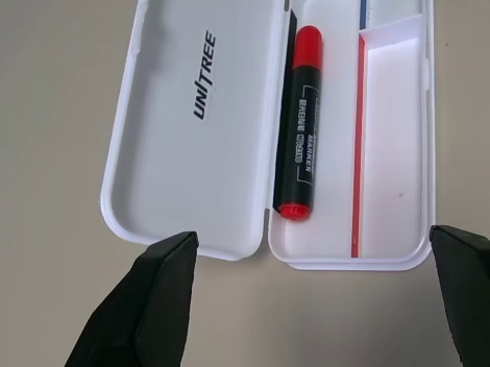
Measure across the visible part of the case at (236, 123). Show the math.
Real size ≈ 15.5 cm
Endpoints: (115, 123), (434, 123)
Size in the image = 434 − 115 = 319 px
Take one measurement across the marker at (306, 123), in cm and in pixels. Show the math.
Real size ≈ 1.6 cm
Endpoints: (288, 122), (317, 125)
Size in the image = √((317 − 288)² + (125 − 122)²) = 29 px
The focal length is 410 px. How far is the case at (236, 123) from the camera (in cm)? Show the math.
Depth = focal length × real size / size in the image = 410 × 15.5 / 319 = 19.9 cm
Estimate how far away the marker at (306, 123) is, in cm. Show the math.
Depth = focal length × real size / size in the image = 410 × 1.6 / 29 = 22.6 cm
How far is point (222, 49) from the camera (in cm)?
23.0
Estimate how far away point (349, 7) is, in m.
0.249
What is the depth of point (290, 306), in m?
0.218
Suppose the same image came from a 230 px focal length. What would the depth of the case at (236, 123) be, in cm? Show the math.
Depth = focal length × real size / size in the image = 230 × 15.5 / 319 = 11.2 cm
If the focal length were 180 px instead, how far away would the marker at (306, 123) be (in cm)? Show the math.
Depth = focal length × real size / size in the image = 180 × 1.6 / 29 = 9.9 cm
